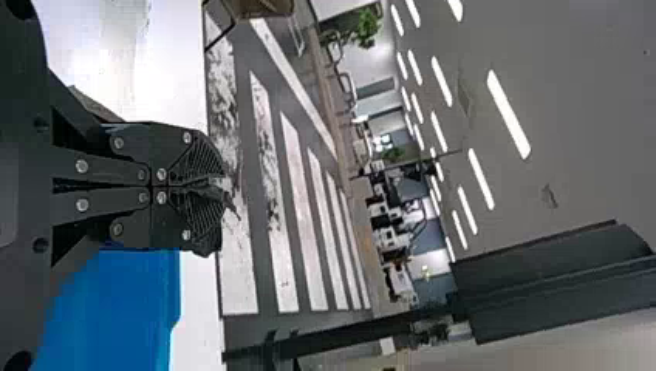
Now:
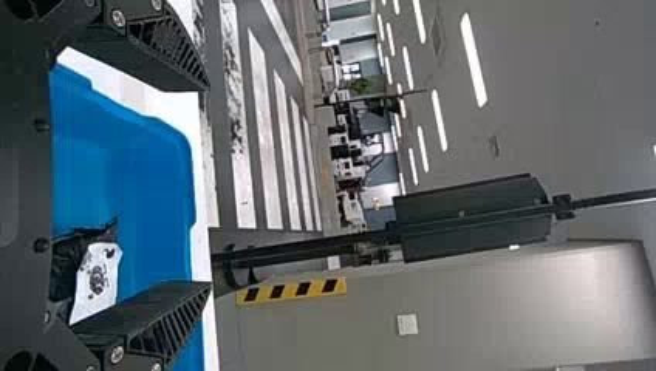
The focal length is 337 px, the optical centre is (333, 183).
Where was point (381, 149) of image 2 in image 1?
[422, 215]
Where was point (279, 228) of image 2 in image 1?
[324, 308]
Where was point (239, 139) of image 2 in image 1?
[276, 217]
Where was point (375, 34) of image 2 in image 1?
[401, 106]
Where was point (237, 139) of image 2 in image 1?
[274, 217]
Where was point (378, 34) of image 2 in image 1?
[404, 106]
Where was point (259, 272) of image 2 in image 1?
[304, 363]
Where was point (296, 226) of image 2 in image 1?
[342, 305]
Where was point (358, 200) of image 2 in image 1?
[405, 271]
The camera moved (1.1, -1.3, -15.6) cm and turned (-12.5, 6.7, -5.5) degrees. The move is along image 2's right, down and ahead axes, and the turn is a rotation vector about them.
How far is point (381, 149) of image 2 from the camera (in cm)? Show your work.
In image 1: (422, 215)
Lens distortion: small
With the camera's turn undone = (422, 215) rotated by (12.5, -6.7, 5.5) degrees = (381, 148)
Parallax in y = 148 - 149 = -1 px, too small to triangulate
Estimated depth ≈ 802.3 cm
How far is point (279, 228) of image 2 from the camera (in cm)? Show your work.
In image 1: (324, 308)
Lens distortion: small
With the camera's turn undone = (324, 308) rotated by (12.5, -6.7, 5.5) degrees = (278, 227)
Parallax in x = 278 - 279 = -1 px, too small to triangulate
Estimated depth ≈ 375.4 cm
